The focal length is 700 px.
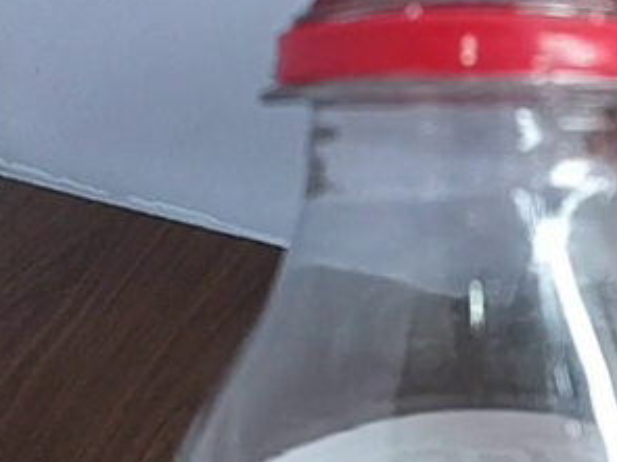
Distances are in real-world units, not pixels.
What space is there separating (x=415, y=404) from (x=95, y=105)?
794mm

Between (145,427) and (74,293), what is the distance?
0.18 metres

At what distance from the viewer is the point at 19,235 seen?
69.6 cm

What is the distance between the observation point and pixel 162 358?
1.847 feet

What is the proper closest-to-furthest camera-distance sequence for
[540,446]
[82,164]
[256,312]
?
[540,446] < [256,312] < [82,164]

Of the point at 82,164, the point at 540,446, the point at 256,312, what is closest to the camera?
the point at 540,446

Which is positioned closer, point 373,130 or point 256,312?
point 373,130

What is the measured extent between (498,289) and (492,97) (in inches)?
0.64

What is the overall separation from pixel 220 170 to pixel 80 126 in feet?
0.61

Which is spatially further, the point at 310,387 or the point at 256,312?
the point at 256,312

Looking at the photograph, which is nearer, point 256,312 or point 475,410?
point 475,410

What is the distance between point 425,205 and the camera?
0.197ft

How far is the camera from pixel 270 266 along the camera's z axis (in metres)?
0.70

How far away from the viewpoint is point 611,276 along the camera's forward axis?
5.7 centimetres

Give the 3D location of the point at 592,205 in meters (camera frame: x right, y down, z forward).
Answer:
(0.025, -0.002, 0.057)

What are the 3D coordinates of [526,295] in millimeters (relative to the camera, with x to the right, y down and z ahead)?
(18, 5, 57)

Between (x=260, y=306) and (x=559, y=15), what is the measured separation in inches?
23.56

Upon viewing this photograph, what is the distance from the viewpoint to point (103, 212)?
755 mm

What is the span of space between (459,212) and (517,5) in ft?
0.06

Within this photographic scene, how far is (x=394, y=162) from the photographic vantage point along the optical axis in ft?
0.20

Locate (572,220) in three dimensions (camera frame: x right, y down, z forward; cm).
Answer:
(2.2, -0.1, 5.7)

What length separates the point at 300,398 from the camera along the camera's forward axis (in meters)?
0.06

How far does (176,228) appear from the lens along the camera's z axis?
0.74 m
